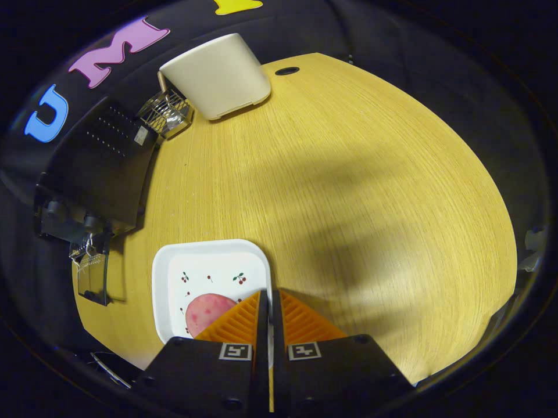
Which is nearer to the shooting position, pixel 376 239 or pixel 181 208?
pixel 376 239

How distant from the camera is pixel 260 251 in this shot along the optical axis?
15.6 cm

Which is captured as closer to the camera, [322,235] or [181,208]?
[322,235]

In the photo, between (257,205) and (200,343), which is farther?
(257,205)

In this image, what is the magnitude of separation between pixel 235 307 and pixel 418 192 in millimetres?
192

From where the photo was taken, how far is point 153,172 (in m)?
0.305

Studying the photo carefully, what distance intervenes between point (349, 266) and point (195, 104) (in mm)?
328

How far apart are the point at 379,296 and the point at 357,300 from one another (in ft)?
0.061

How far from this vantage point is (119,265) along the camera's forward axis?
242 millimetres

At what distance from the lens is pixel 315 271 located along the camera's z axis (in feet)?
0.491

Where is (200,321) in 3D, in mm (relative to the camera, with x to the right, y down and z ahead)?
(-77, 128, 147)

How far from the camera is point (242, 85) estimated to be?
0.220 meters

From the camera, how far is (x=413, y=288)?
0.377ft

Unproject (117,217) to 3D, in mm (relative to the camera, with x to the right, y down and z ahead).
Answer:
(-225, 11, 194)

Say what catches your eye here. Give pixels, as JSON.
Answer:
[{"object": "wire rack", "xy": [167, 111]}]

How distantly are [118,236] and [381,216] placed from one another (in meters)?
0.423

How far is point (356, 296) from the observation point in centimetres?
13.0

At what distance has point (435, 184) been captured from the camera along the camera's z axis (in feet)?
0.457
